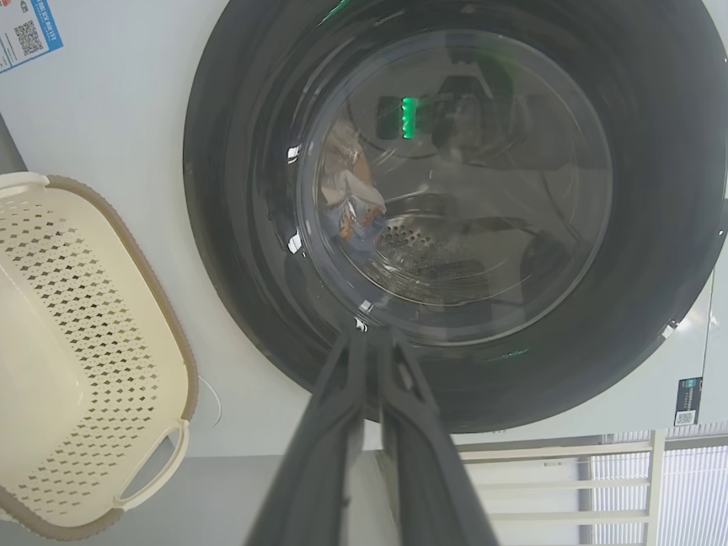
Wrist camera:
- viewer distance to the machine near column 122, row 138: 0.463 meters
- depth of the door near column 645, row 223: 0.371 meters
- the label near column 8, row 21 depth estimate: 0.451 meters
- the clothes near column 350, row 198 depth: 0.500 meters
- range the door near column 645, row 223 to the label near column 8, row 21: 0.688 meters
- pixel column 461, row 365 depth value: 0.469 meters
- pixel column 79, row 179 or pixel column 589, row 350 farther away: pixel column 79, row 179
- distance the machine near column 122, row 138 to the clothes near column 350, row 198: 0.257 meters
